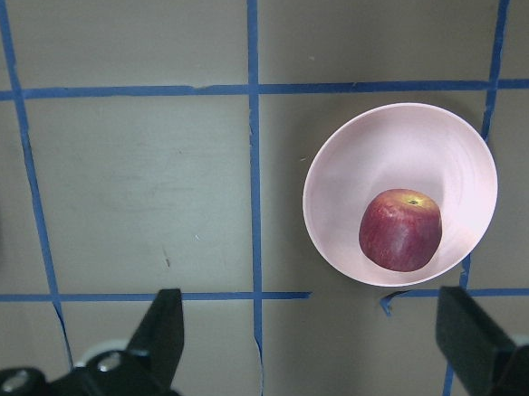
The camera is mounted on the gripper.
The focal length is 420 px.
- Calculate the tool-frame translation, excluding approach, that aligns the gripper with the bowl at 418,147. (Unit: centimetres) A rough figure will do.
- In the gripper frame, pointing the fingers straight at the bowl at 418,147 calls for a shift of 13cm to the right and 3cm up.
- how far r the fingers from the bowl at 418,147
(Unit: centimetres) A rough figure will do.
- The gap from the gripper tips to the bowl at 418,147 is around 32cm.
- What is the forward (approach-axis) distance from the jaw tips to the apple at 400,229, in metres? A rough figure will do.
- Along the gripper's pointing direction, the apple at 400,229 lies ahead of the fingertips by 0.23m.
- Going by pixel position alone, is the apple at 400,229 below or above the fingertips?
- The apple at 400,229 appears above the fingertips in the shot.
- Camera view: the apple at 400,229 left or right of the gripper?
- Aligning the TCP with the apple at 400,229 requires a shift to the right.
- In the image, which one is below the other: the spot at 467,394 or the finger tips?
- The spot at 467,394 appears below the finger tips in the image.
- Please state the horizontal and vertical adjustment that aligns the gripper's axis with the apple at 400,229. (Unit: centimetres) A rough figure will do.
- The alignment correction needed for the apple at 400,229 in the gripper's frame is 10cm to the right and 4cm down.
